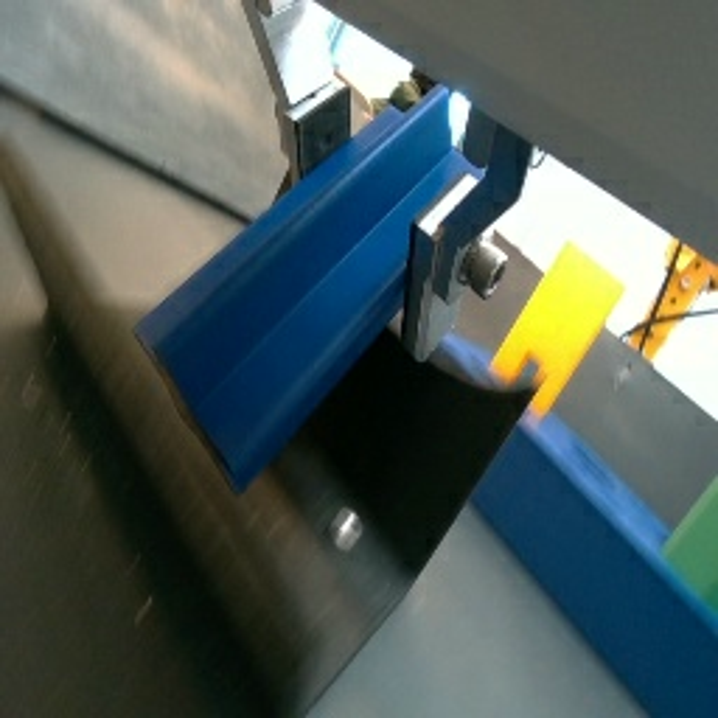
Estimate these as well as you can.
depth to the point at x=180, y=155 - 32.7 cm.
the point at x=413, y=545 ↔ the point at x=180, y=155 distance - 28.1 cm.
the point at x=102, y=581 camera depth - 9.2 cm.
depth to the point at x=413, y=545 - 15.4 cm.
